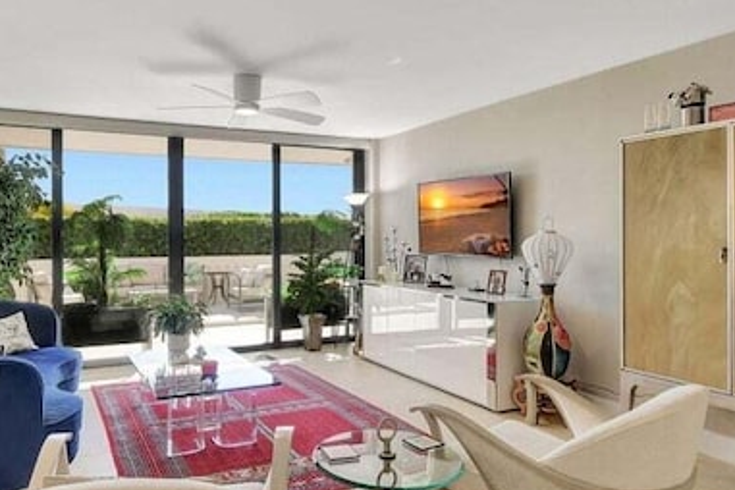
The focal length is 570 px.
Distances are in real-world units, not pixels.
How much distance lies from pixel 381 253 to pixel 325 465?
196 inches

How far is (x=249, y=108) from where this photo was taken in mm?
3858

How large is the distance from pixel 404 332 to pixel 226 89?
2736 millimetres

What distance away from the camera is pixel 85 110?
16.4 ft

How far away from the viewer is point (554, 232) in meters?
4.40

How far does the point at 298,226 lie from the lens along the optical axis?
668 cm

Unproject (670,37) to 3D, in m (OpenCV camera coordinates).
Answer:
(1.77, -1.24, 3.57)

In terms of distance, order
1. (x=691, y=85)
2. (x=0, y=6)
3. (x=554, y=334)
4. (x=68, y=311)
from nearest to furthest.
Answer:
1. (x=0, y=6)
2. (x=691, y=85)
3. (x=554, y=334)
4. (x=68, y=311)

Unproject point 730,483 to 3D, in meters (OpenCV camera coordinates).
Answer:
(1.93, 1.27, 3.39)

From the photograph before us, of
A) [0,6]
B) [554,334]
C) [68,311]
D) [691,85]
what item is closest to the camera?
[0,6]

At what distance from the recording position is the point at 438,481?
2012mm

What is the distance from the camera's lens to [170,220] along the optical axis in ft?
19.2

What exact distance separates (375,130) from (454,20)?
3286mm

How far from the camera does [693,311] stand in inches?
126

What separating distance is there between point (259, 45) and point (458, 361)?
293 cm

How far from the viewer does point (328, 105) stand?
5019 mm

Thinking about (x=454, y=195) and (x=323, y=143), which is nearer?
(x=454, y=195)

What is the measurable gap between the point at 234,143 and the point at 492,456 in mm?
4946

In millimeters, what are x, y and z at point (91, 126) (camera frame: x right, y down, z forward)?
(-2703, -1161, 5279)

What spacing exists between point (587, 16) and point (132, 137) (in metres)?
4.36

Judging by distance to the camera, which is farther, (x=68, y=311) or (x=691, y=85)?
(x=68, y=311)

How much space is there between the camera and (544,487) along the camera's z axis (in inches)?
76.9
